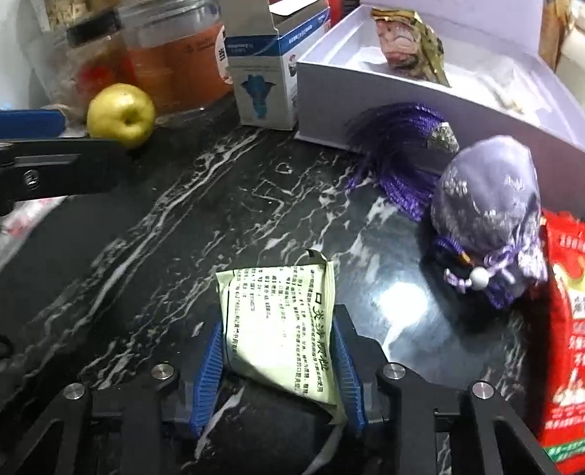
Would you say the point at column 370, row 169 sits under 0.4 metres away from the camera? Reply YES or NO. YES.
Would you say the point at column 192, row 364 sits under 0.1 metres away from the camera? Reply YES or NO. YES.
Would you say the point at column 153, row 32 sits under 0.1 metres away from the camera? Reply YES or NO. NO.
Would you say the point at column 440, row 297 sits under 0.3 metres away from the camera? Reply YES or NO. YES.
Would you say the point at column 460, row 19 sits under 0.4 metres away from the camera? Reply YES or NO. YES.
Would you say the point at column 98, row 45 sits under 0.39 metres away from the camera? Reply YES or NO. YES.
